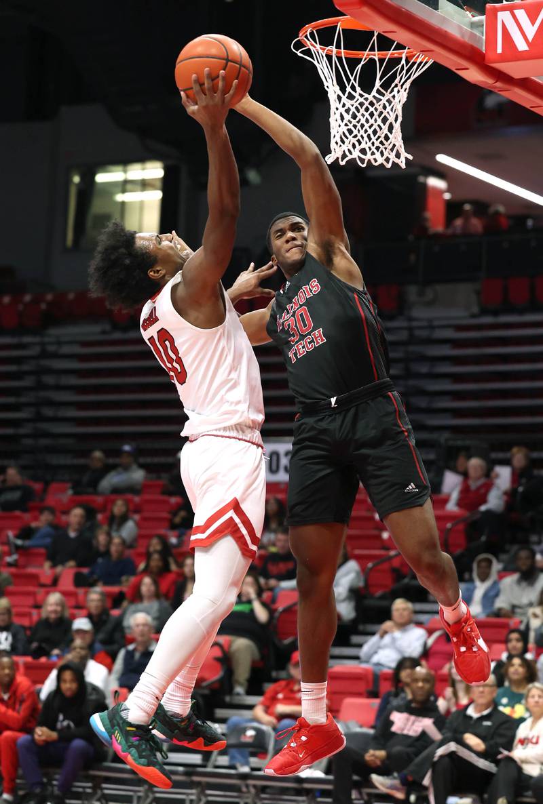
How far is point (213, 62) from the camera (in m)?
4.125
